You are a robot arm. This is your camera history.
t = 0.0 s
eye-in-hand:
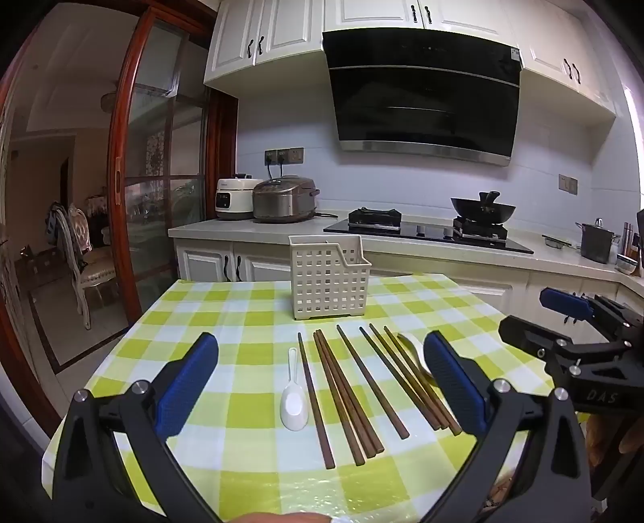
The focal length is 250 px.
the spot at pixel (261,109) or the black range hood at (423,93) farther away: the spot at pixel (261,109)
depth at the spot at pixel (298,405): 24 cm
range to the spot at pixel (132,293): 96 cm
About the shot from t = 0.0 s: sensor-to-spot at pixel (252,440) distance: 21 cm
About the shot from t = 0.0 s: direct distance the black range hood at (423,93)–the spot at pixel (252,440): 127 cm
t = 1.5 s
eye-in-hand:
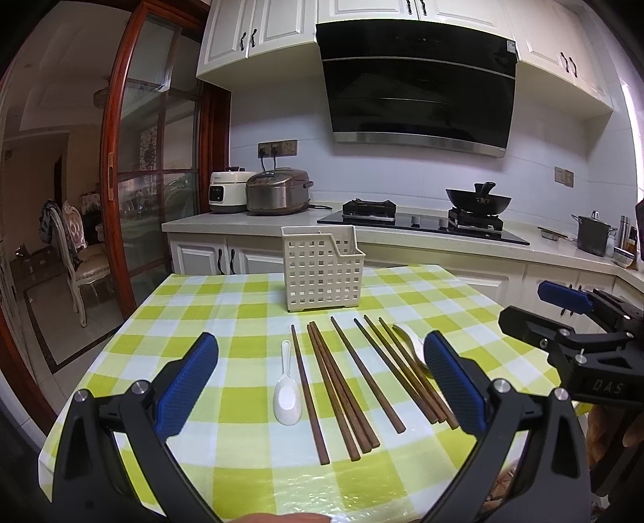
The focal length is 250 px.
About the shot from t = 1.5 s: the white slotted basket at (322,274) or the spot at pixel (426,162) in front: the white slotted basket at (322,274)
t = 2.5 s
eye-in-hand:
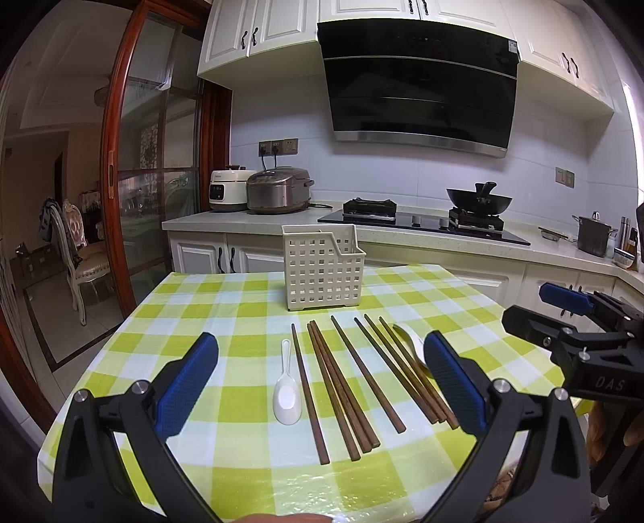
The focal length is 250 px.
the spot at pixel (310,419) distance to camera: 23 cm
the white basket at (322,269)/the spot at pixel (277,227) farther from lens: the spot at pixel (277,227)
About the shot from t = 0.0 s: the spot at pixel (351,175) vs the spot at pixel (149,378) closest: the spot at pixel (149,378)
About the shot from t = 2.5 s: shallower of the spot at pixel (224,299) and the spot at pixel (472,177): the spot at pixel (224,299)
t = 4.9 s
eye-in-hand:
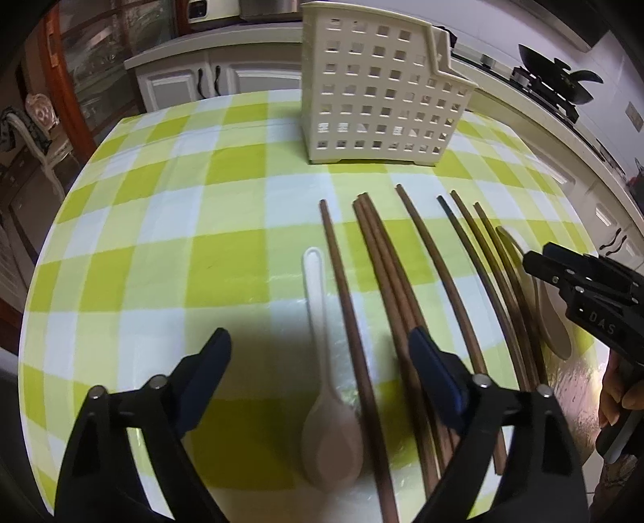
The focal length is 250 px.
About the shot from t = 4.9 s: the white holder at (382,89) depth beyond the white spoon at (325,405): 5 cm
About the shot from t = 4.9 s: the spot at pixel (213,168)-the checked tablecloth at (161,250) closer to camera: the checked tablecloth at (161,250)
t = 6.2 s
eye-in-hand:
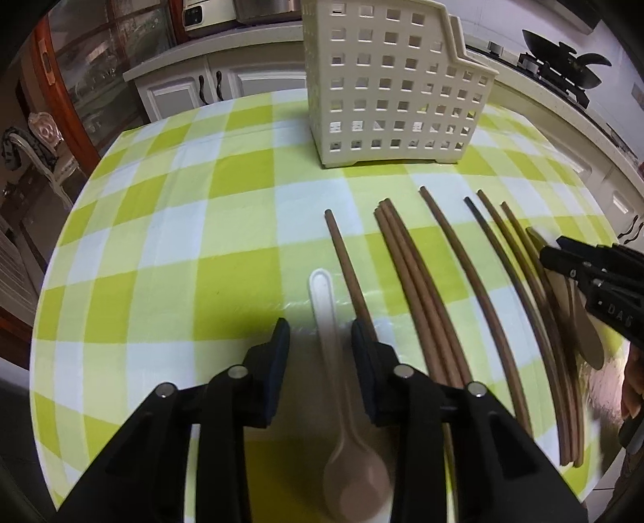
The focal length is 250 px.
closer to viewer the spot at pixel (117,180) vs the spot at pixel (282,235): the spot at pixel (282,235)
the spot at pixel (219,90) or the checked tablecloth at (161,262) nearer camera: the checked tablecloth at (161,262)
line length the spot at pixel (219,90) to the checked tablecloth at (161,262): 64 cm
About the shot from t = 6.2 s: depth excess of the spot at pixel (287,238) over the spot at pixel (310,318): 3 cm
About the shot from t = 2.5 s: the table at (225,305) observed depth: 47 cm
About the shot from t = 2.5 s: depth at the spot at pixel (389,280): 61 cm
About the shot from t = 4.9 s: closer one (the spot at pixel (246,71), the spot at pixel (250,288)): the spot at pixel (250,288)
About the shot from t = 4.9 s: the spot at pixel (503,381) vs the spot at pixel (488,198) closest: the spot at pixel (503,381)
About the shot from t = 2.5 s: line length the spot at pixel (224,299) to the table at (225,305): 3 cm
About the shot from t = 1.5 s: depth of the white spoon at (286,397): 24 cm
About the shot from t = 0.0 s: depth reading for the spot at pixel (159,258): 118 cm
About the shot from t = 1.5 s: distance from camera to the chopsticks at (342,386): 28 cm
